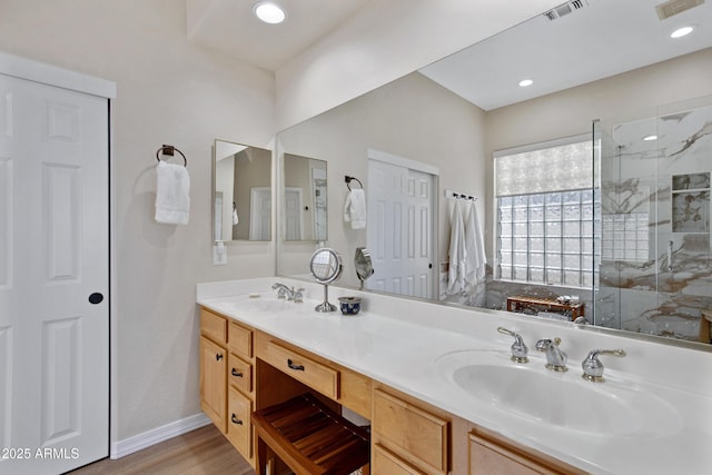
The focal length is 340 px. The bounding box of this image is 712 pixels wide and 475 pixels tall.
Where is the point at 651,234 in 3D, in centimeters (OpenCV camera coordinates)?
(87, -1, 99)

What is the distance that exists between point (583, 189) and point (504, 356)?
0.62 m

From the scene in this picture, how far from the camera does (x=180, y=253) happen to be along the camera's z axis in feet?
6.91

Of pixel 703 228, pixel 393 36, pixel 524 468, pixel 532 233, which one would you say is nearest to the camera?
pixel 524 468

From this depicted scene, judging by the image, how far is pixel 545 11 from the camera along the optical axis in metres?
1.18

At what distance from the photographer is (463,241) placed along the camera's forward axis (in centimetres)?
149

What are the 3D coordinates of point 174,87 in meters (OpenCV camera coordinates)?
(-1.12, -0.93, 2.08)

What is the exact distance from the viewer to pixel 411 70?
1.62 meters

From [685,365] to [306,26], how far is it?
2277 millimetres

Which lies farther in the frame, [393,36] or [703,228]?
[393,36]

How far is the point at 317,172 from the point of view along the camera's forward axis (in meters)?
2.27

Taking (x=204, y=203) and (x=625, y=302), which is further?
(x=204, y=203)

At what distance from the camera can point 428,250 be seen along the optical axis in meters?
1.64

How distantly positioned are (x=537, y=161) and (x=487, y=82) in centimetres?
41

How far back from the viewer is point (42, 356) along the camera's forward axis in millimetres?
1679

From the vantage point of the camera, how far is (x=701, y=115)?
0.91m

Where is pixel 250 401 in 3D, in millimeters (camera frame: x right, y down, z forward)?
(-523, 813, 1669)

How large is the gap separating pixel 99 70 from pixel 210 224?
1.01 metres

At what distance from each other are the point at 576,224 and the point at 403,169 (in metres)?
0.85

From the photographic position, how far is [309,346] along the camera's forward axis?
126cm

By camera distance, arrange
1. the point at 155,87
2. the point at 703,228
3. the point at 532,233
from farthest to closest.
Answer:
1. the point at 155,87
2. the point at 532,233
3. the point at 703,228

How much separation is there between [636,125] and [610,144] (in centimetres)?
8

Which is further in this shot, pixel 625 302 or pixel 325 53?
pixel 325 53
